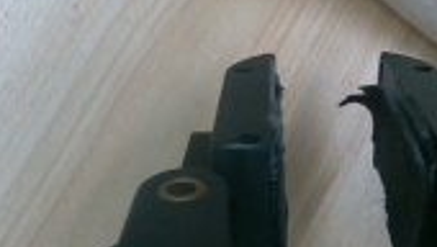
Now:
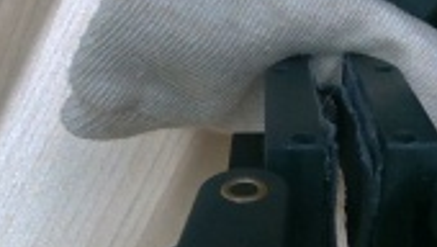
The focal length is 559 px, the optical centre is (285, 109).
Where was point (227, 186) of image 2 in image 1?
on the gripper
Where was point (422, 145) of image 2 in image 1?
on the gripper
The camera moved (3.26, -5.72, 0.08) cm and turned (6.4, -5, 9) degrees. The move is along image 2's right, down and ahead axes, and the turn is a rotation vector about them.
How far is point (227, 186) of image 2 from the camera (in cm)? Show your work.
In image 1: it moves with the camera, so can't triangulate
Depth by eye ≈ 7.4 cm
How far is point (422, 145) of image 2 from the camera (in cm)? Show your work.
In image 1: it moves with the camera, so can't triangulate
Depth by eye ≈ 7.2 cm
